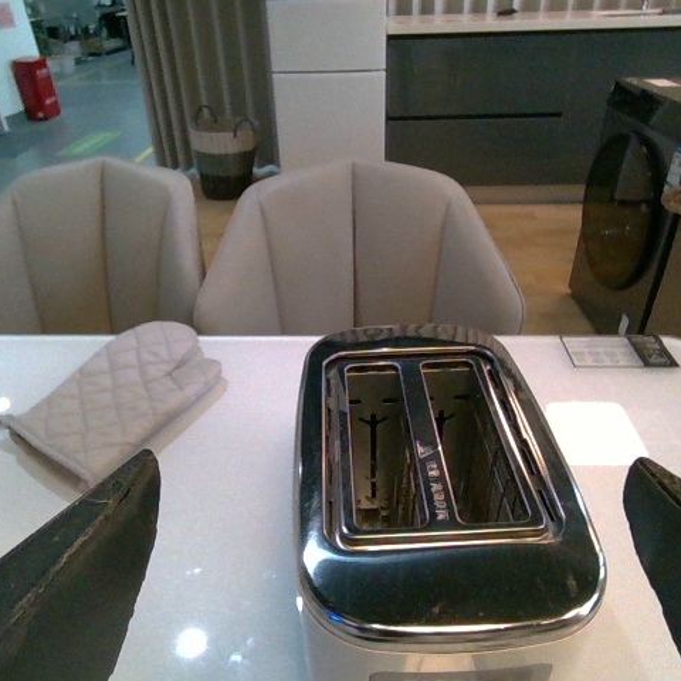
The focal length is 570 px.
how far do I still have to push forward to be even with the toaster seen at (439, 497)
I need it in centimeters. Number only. 14.6
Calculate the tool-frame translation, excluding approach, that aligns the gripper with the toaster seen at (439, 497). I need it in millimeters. right 42 / down 152
